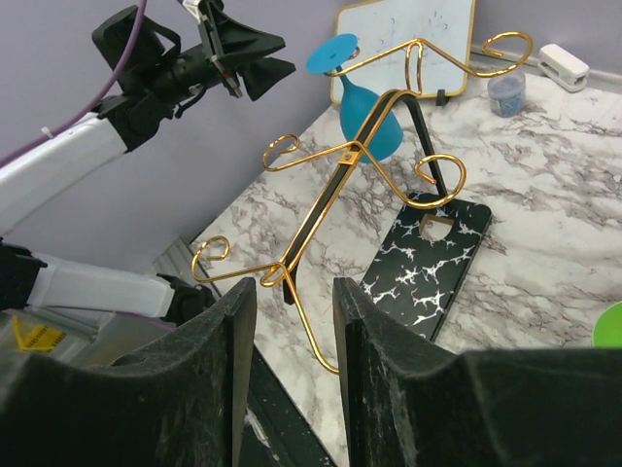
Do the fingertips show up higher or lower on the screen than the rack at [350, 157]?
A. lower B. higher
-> A
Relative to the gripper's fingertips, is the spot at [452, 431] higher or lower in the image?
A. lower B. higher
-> A
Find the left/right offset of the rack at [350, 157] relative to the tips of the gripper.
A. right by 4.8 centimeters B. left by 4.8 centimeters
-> A
